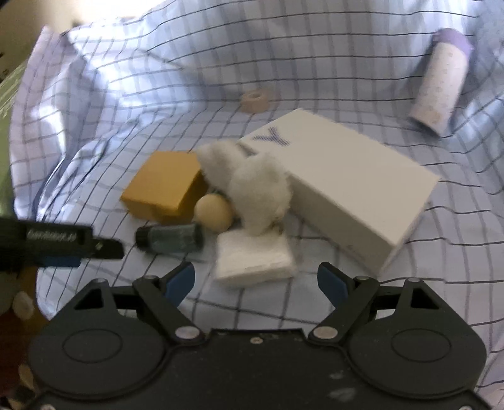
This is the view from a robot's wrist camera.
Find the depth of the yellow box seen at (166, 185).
0.238 m.
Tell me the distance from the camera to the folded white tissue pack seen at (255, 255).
0.173 m.
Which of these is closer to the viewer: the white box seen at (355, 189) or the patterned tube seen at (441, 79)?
The white box.
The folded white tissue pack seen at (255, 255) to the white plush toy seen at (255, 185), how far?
0.052 m.
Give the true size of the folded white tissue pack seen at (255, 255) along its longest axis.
0.060 m.
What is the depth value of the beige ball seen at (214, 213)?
0.210 m.
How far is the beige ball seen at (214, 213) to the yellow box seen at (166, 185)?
0.070 m.
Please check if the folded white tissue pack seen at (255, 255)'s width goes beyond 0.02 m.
Yes.
